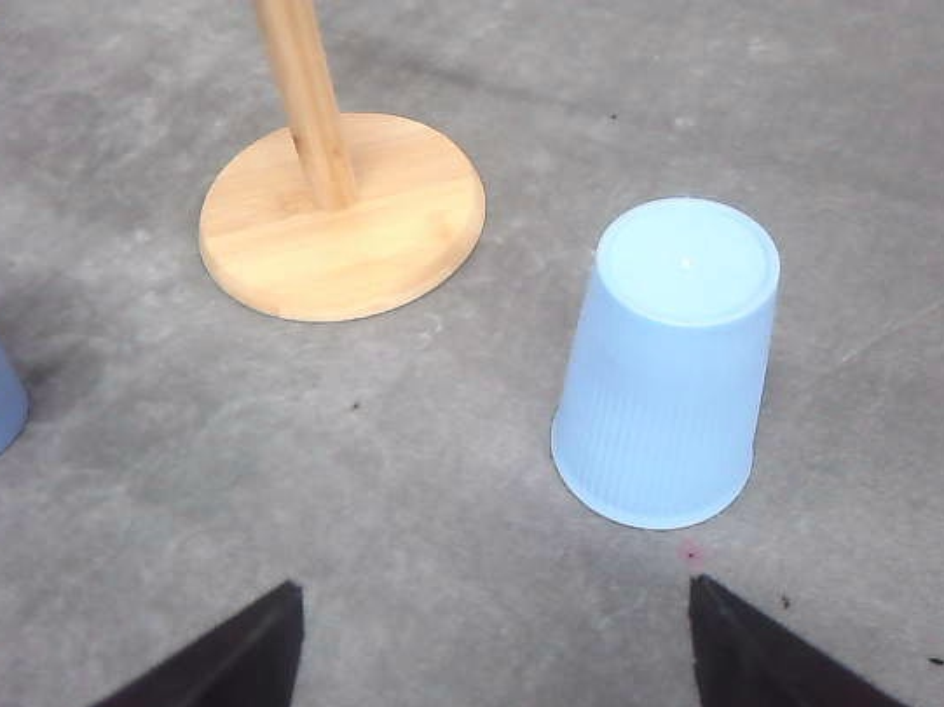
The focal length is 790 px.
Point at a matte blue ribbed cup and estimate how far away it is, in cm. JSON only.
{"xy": [656, 418], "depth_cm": 26.6}
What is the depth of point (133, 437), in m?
0.351
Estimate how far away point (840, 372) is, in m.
0.351
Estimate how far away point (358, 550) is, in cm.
31.4
